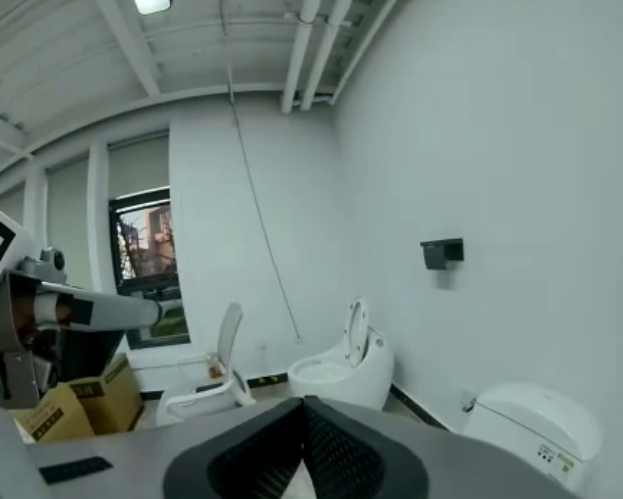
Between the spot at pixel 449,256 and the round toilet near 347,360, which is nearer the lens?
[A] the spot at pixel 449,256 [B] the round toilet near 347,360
A
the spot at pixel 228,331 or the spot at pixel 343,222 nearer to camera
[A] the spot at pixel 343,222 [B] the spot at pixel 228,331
B
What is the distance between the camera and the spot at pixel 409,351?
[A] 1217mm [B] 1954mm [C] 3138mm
A
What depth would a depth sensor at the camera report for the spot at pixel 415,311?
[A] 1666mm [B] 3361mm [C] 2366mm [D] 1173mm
D
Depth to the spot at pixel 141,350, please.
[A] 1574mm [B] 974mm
A
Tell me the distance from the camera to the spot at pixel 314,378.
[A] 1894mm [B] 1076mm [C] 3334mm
B
